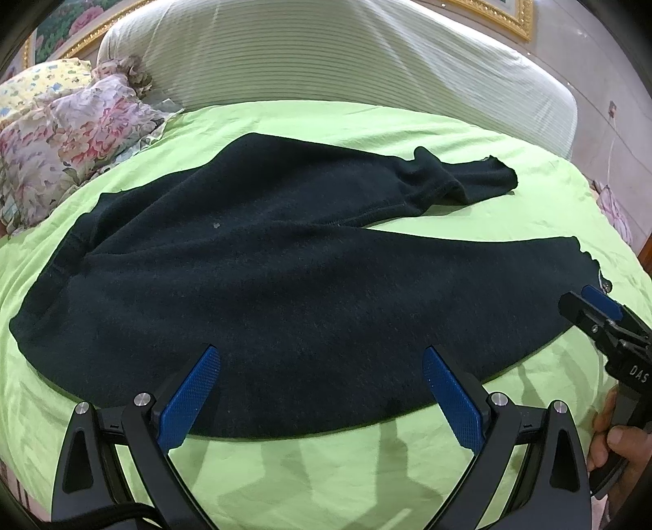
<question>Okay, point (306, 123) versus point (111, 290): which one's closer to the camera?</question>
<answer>Closer: point (111, 290)</answer>
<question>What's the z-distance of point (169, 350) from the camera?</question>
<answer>14.8 cm from the camera.</answer>
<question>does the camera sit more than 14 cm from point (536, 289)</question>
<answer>yes</answer>
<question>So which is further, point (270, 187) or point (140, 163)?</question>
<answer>Point (140, 163).</answer>
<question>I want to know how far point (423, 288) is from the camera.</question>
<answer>About 19.0 cm.</answer>
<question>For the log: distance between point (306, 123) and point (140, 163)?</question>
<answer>Looks like 32.2 cm.</answer>
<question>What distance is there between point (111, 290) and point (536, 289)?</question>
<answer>About 42.0 cm apart.</answer>
